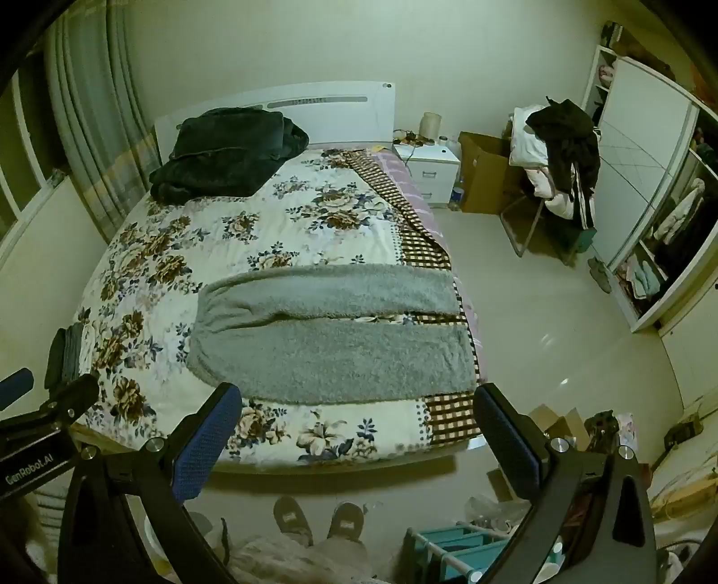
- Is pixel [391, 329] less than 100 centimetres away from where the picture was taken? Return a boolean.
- True
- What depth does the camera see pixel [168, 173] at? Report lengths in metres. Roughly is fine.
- 1.14 metres.
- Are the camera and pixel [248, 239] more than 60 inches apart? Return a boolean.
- False
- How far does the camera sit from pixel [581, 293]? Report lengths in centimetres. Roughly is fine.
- 161 centimetres.
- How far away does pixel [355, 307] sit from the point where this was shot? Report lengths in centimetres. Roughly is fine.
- 88 centimetres.
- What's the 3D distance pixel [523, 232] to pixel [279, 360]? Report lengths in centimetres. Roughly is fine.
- 209 centimetres.
